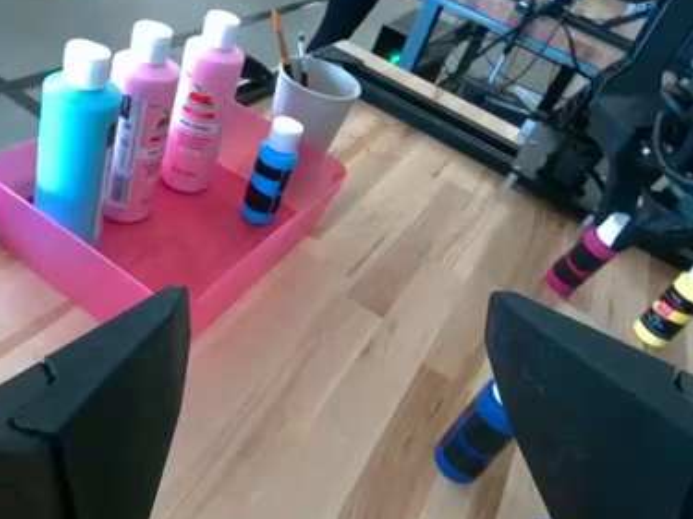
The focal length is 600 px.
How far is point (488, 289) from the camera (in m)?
0.583
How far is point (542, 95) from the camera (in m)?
3.056
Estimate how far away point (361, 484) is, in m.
0.379
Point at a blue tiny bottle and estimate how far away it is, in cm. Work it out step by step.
Position in the image: (276, 170)
Edge pixels: (254, 225), (290, 118)
Apparent span = sqrt((290 - 254)**2 + (225 - 118)**2) = 113 px
Physical span ~ 10.4 cm
Distance from the camera = focal length * physical span / apparent span = 600 * 10.4 / 113 = 55.2 cm
